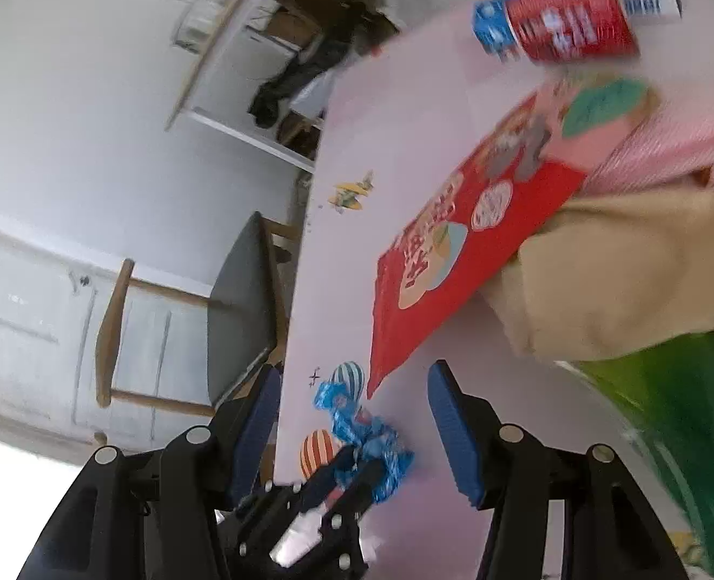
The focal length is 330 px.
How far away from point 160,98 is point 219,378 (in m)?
1.387

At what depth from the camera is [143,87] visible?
1.134m

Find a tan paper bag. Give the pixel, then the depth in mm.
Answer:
(625, 278), 79 mm

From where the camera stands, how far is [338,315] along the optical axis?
12.15 inches

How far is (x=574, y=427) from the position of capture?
0.435ft

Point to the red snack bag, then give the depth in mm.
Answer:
(463, 257), 146 mm

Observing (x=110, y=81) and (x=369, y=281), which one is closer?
(x=369, y=281)

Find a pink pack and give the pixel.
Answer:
(668, 149)

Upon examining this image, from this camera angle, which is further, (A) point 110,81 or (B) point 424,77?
(A) point 110,81

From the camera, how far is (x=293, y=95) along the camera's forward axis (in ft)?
2.920

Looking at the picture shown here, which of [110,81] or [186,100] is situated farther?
[110,81]

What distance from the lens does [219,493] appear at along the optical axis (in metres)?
0.061

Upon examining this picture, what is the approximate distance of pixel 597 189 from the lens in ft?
0.295

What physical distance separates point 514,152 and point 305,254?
28.8cm

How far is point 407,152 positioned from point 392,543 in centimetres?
33.3

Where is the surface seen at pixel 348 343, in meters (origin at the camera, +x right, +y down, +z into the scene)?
(-0.008, 0.046, 0.286)

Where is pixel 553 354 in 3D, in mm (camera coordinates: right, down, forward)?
(71, 23, 103)

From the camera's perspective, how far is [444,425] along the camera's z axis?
0.315ft

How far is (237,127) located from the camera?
2.931 feet

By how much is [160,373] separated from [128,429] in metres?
0.331
